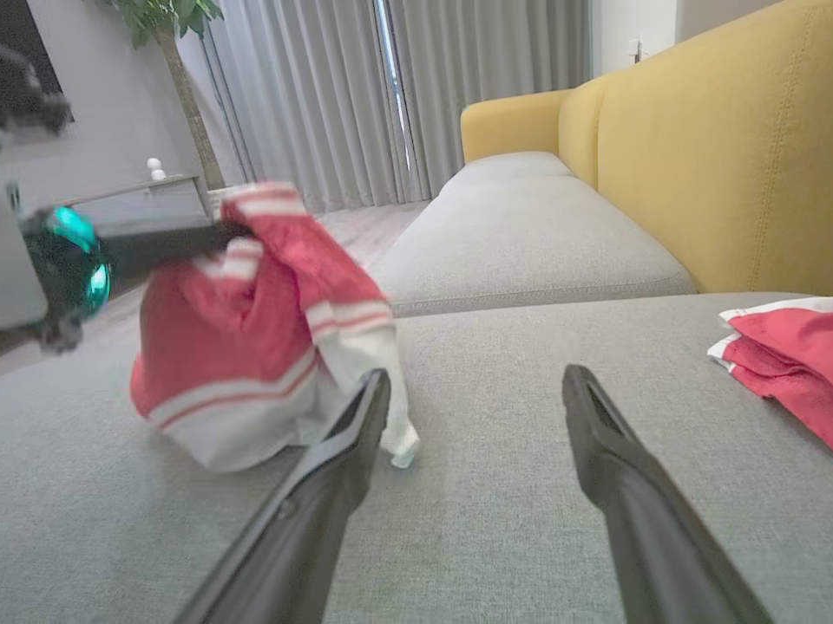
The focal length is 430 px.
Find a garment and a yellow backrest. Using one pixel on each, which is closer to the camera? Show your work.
Garment: at (266, 315), depth ≈ 24.7 cm
Yellow backrest: at (806, 133), depth ≈ 47.4 cm
Compare the depths: 24.7 < 47.4
Closer to the camera: garment
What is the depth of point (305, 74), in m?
3.408
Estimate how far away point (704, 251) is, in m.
0.656
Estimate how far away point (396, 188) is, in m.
3.736
